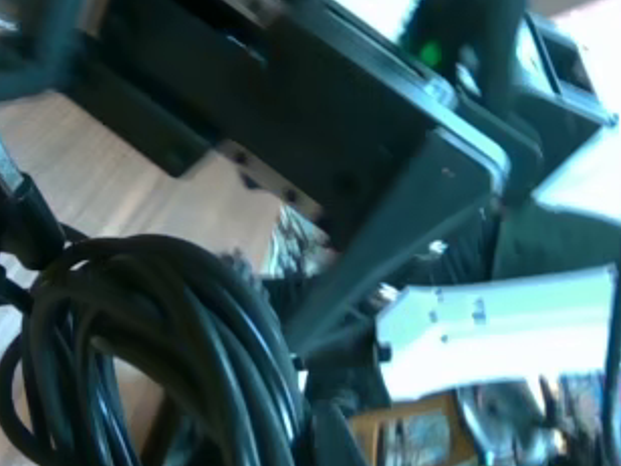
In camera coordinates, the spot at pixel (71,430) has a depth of 0.109 meters.
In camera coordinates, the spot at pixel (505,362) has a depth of 0.428 meters.
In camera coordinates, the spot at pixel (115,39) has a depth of 0.185 meters.
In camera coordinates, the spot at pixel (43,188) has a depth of 0.424 meters.
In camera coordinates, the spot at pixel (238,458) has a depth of 0.073 meters.
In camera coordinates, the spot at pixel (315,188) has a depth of 0.184 meters.
